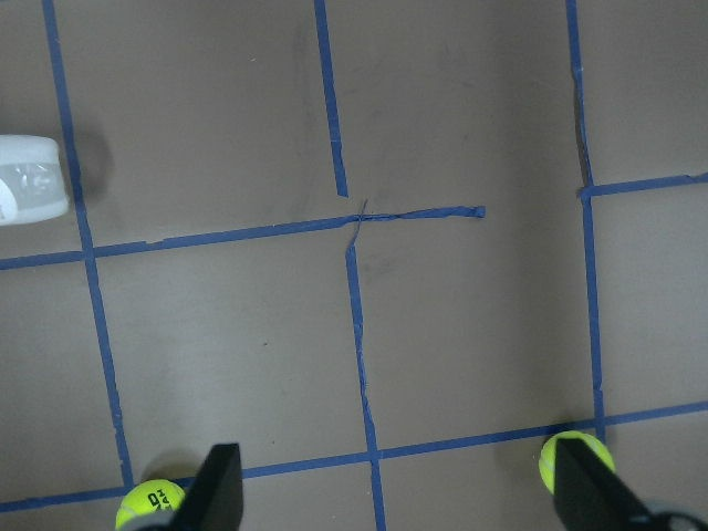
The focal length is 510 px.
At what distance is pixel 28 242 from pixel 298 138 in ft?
0.888

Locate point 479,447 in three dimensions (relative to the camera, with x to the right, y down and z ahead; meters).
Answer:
(0.127, 0.185, 0.527)

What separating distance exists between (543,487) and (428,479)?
0.122m

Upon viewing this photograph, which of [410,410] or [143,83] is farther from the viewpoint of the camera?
[410,410]

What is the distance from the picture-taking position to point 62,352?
1.612 feet

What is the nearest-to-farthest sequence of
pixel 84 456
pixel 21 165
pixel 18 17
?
pixel 21 165
pixel 18 17
pixel 84 456

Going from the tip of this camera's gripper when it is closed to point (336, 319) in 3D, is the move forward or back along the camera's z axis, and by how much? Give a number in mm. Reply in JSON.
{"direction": "forward", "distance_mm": 343}

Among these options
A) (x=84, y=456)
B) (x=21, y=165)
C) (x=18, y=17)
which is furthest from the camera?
(x=84, y=456)

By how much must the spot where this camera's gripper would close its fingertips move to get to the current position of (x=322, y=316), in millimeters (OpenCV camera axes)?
(-44, -9, 342)

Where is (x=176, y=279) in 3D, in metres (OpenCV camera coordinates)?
(-0.171, 0.011, 0.491)

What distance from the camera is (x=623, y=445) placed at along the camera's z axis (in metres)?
0.536

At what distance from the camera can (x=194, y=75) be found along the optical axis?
0.471m

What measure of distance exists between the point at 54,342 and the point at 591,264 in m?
0.529

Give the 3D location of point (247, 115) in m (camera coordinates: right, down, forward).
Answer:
(-0.101, -0.141, 0.478)

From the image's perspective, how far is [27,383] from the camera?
1.616 ft

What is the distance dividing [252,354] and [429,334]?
6.91 inches

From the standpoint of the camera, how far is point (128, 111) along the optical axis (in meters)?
0.471

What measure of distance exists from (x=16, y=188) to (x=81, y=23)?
0.547ft

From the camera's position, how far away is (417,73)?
483 mm

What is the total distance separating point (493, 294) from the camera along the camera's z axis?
0.510m

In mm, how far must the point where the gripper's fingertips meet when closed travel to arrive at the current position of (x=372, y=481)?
398

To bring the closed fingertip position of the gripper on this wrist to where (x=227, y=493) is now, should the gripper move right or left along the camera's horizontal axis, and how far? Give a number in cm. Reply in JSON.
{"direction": "left", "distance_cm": 4.5}

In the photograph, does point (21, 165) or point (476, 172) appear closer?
point (21, 165)

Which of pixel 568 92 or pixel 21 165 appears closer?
pixel 21 165

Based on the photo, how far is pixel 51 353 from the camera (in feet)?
1.610

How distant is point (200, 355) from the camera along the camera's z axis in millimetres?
500

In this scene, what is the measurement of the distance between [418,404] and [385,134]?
0.268 m
